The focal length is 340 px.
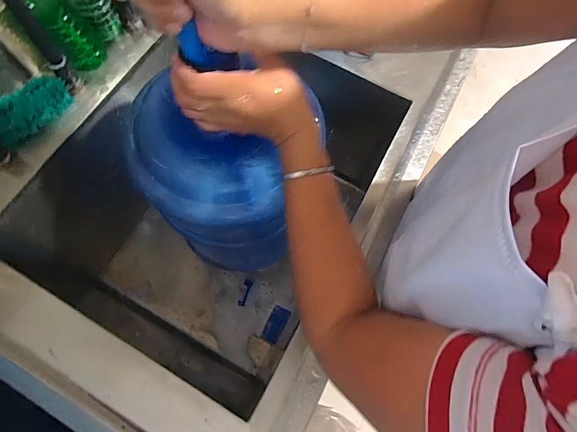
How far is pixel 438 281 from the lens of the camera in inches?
8.60

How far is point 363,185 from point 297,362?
22.26 inches

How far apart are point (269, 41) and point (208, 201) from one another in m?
0.186

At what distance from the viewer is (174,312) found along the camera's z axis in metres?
0.757

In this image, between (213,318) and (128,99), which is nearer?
(128,99)

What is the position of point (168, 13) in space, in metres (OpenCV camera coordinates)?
(-0.091, -0.153, 0.250)

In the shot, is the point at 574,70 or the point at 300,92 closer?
the point at 574,70

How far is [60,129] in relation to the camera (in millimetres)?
502

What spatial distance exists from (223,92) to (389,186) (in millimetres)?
299

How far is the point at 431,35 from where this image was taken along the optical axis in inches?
11.82

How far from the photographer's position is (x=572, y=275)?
155 millimetres

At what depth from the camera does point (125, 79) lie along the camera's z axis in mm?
548

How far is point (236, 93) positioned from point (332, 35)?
3.81 inches

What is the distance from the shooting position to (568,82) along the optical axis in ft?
0.692

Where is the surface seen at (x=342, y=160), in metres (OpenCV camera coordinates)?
(0.139, -0.145, 0.881)

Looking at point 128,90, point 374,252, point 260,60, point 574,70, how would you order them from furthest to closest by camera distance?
1. point 128,90
2. point 374,252
3. point 260,60
4. point 574,70

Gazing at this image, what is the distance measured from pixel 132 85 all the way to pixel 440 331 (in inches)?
22.29

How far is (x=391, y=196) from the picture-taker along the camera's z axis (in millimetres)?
505

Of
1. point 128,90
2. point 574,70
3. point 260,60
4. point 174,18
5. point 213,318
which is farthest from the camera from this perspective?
point 213,318

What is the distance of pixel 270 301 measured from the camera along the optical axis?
790 millimetres

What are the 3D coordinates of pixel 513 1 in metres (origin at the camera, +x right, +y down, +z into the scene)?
(0.178, -0.170, 0.270)

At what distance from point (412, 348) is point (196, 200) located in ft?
0.870
